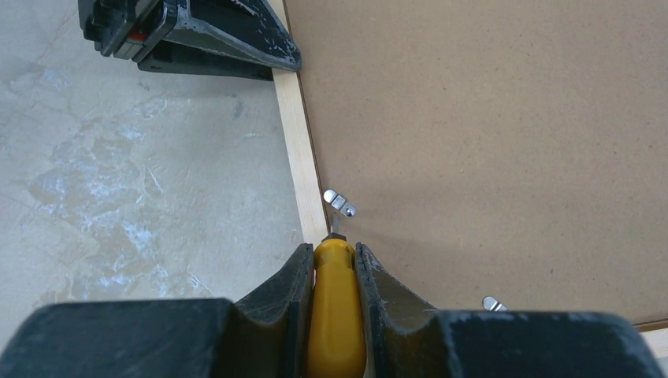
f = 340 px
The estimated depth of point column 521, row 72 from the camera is 8.2in.
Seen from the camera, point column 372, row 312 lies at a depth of 3.1in.
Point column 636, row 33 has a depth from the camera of 8.1in.
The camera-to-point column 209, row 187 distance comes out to 8.9in.
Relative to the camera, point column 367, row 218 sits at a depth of 8.2in.
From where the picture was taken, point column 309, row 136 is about 8.2in away.
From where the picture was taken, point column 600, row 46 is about 8.1in away.
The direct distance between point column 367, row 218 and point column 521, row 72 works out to 5.1in.
